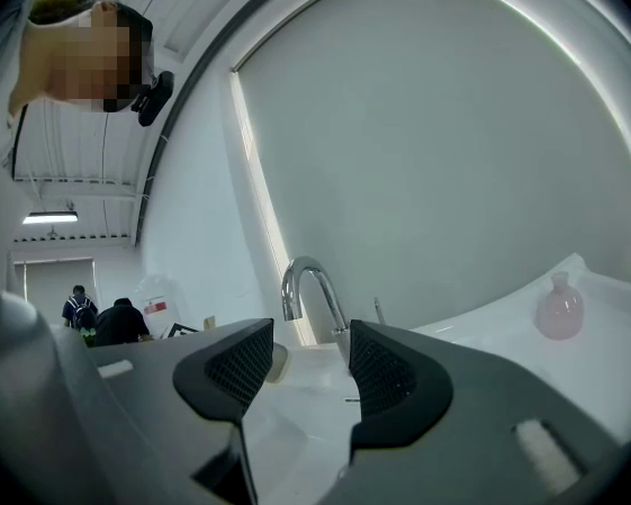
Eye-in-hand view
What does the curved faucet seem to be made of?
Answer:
It seems to be made of shiny, chrome-like metal.
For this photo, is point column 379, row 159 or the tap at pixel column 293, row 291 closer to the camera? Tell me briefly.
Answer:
It looks like the tap at pixel column 293, row 291 is nearer.
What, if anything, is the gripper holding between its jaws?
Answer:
Nothing
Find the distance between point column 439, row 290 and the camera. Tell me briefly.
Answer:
The camera is 40.2 centimeters from point column 439, row 290.
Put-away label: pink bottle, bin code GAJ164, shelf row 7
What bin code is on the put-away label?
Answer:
GAJ164
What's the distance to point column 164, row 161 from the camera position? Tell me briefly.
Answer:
Somewhere near 118.0 centimeters.
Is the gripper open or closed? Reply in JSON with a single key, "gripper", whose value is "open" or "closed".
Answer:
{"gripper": "open"}
